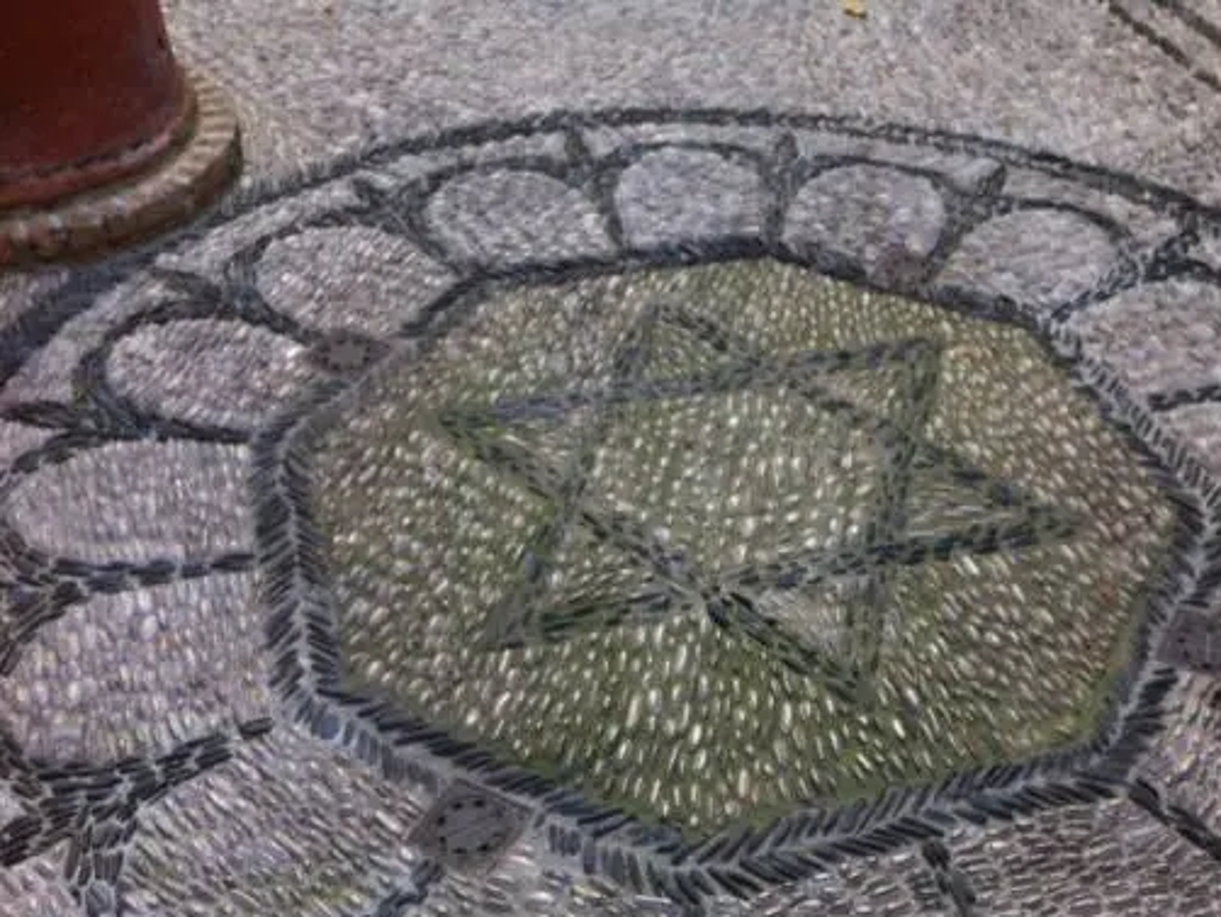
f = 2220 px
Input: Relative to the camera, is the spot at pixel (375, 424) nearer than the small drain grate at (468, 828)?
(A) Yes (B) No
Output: B
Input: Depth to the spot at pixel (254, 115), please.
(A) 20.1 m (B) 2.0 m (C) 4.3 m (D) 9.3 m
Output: C
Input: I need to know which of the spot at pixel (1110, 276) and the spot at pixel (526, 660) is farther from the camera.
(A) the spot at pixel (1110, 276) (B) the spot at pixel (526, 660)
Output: A
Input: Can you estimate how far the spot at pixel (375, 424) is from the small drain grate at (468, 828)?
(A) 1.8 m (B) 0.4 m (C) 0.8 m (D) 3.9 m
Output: C
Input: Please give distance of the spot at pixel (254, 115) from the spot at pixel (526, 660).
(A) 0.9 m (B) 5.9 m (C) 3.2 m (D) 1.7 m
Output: D
